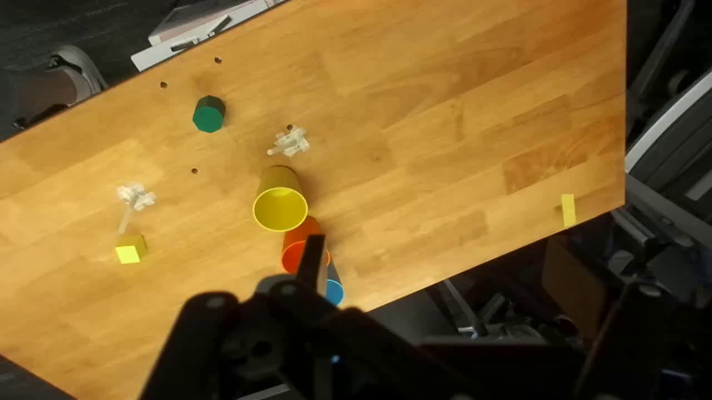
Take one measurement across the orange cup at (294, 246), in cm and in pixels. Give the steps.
Real size ≈ 9.3 cm
Opposite edges: (282, 265), (313, 218)
Apparent size = √((313 − 282)² + (265 − 218)²) = 56 px
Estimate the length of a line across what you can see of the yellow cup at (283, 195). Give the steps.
Real size ≈ 9.5 cm
Opposite edges: (273, 230), (291, 170)
Apparent size = √((291 − 273)² + (230 − 170)²) = 63 px
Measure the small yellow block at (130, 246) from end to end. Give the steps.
Real size ≈ 4.4 cm
Opposite edges: (130, 236), (132, 263)
Apparent size = √((132 − 130)² + (263 − 236)²) = 27 px
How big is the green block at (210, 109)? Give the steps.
Real size ≈ 4.9 cm
Opposite edges: (204, 131), (214, 96)
Apparent size = √((214 − 204)² + (131 − 96)²) = 36 px
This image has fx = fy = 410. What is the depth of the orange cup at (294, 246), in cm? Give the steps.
Depth = focal length × real size ÷ apparent size = 410 × 9.3 ÷ 56 = 68.1 cm
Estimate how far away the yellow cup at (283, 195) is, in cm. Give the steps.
Depth = focal length × real size ÷ apparent size = 410 × 9.5 ÷ 63 = 61.8 cm
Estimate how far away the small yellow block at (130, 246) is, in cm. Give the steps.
Depth = focal length × real size ÷ apparent size = 410 × 4.4 ÷ 27 = 66.8 cm
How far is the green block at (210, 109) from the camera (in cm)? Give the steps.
Depth = focal length × real size ÷ apparent size = 410 × 4.9 ÷ 36 = 55.8 cm
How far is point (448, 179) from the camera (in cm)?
70.7
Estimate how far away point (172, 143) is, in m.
0.59
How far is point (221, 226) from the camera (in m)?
0.68
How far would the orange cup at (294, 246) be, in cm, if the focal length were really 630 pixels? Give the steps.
Depth = focal length × real size ÷ apparent size = 630 × 9.3 ÷ 56 = 104.6 cm
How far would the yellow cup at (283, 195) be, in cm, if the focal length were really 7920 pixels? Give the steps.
Depth = focal length × real size ÷ apparent size = 7920 × 9.5 ÷ 63 = 1194.3 cm
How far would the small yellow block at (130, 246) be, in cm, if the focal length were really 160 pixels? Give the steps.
Depth = focal length × real size ÷ apparent size = 160 × 4.4 ÷ 27 = 26.1 cm
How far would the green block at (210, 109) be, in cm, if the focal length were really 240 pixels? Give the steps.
Depth = focal length × real size ÷ apparent size = 240 × 4.9 ÷ 36 = 32.7 cm
